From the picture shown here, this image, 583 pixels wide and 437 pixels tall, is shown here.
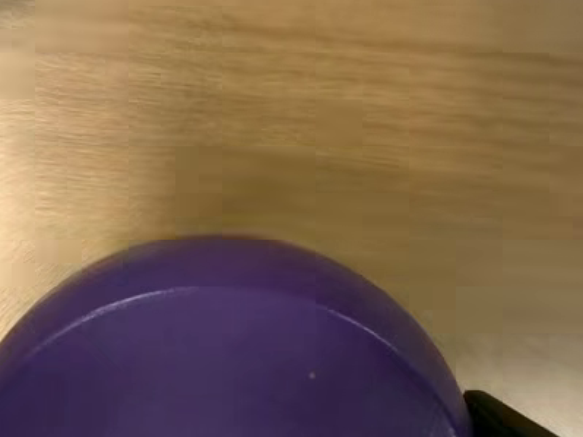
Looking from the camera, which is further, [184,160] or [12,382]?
[184,160]

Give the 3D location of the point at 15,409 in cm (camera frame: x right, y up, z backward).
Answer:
(-3.7, -2.6, -7.1)

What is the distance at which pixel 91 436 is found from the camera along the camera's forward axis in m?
0.073

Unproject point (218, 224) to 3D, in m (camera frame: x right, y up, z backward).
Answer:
(-0.016, -0.001, -0.125)

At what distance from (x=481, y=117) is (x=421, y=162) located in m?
0.015

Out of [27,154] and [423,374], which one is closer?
[423,374]

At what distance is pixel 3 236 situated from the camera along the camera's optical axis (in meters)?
0.119

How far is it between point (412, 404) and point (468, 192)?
6.4 centimetres

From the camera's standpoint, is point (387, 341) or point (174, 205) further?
point (174, 205)

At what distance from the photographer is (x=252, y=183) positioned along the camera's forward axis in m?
0.123

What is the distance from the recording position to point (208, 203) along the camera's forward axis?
4.84 inches

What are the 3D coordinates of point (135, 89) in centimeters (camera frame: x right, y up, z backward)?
(-3.2, 2.7, -11.5)

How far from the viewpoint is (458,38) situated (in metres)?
0.121

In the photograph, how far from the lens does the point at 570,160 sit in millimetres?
132

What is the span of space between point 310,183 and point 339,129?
0.043 feet

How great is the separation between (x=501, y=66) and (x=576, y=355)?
0.235 ft

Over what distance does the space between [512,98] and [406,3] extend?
0.100 ft

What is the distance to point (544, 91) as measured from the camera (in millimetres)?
127

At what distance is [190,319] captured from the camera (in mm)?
73

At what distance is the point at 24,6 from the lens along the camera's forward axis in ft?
0.352

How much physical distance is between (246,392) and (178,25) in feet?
0.244
